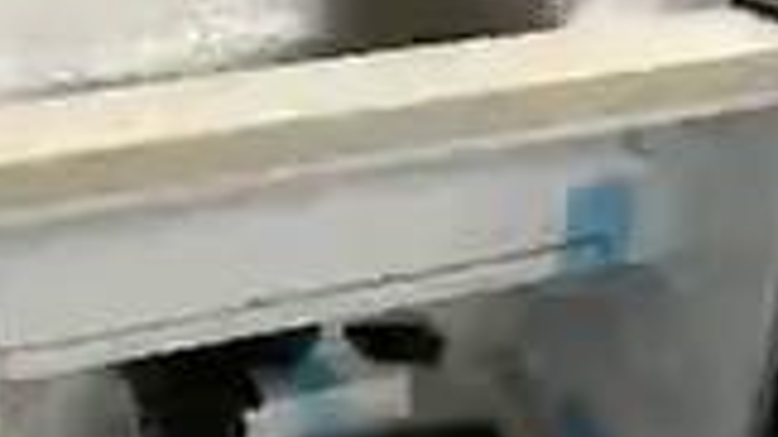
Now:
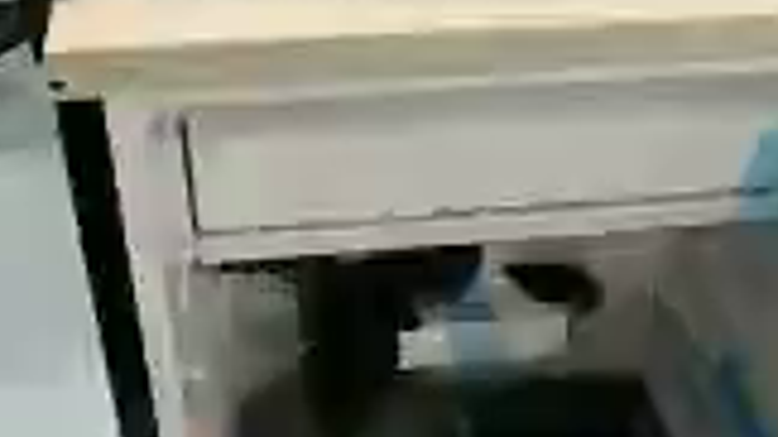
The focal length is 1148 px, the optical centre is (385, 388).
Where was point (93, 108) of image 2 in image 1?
out of view
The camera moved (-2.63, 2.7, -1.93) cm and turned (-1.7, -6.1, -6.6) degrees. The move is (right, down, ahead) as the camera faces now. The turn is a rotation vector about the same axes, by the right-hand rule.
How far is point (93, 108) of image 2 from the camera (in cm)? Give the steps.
Same point in image 1: out of view, so can't triangulate
Depth ≈ 44.8 cm
